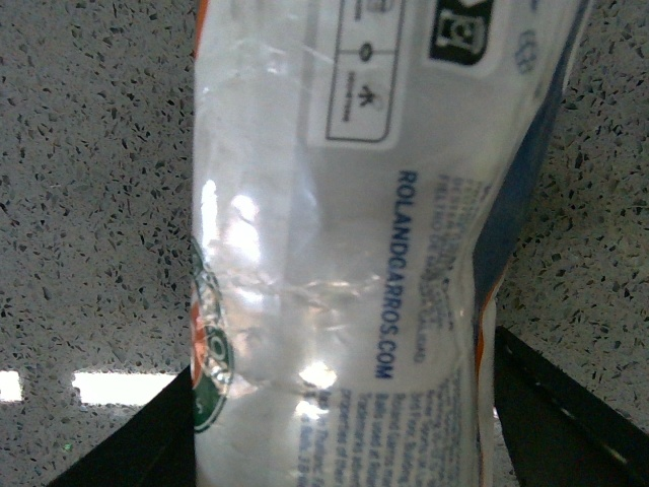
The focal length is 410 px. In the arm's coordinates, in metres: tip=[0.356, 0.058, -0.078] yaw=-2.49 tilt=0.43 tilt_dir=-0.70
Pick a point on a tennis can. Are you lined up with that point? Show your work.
Tennis can: at (335, 254)
Going straight down, the gripper lands at: (356, 339)
Offset right in the image ≈ -0.003 m
Offset up in the image ≈ 0.025 m
Image right, in the arm's axes = (cos(yaw), sin(yaw)) = (cos(-2.49), sin(-2.49)) = (-0.795, -0.606)
Image up, in the arm's axes = (-sin(yaw), cos(yaw)) = (0.606, -0.795)
Move = offset right × image right + offset up × image up = -0.003 × (-0.795, -0.606) + 0.025 × (0.606, -0.795) = (0.018, -0.018) m
Goal = tip + move = (0.356, 0.058) + (0.018, -0.018) = (0.374, 0.040) m
Length of the move = √(0.018² + (-0.018)²) = 0.025 m
Lined up (within 0.02 m)? 0.025 ≥ 0.02, so no
